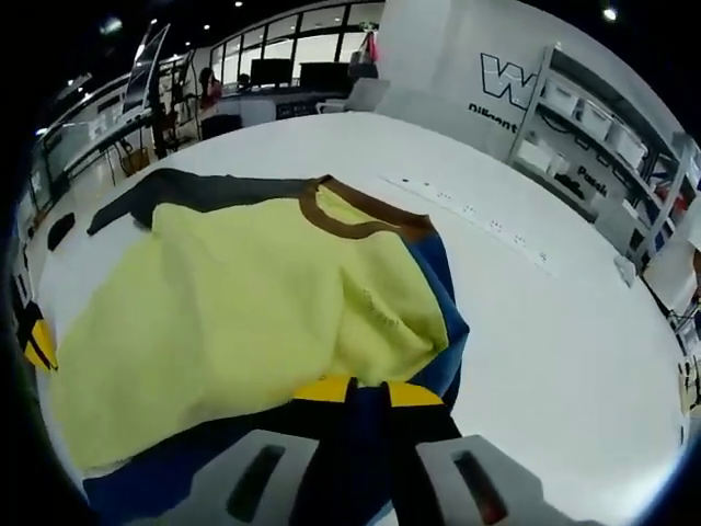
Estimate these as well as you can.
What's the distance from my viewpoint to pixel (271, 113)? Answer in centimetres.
Roughly 150.1 centimeters from the viewpoint.

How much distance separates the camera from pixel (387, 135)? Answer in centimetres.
52.0 centimeters.

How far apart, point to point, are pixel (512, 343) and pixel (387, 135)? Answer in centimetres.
About 55.8 centimeters apart.

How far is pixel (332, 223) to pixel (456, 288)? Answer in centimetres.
Best guess: 12.4 centimeters.

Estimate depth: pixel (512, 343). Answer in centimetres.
The camera is 15.3 centimeters from pixel (512, 343).

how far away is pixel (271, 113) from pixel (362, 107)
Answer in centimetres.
Around 80.6 centimeters, point to point.

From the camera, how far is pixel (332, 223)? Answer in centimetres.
20.7 centimeters or so.

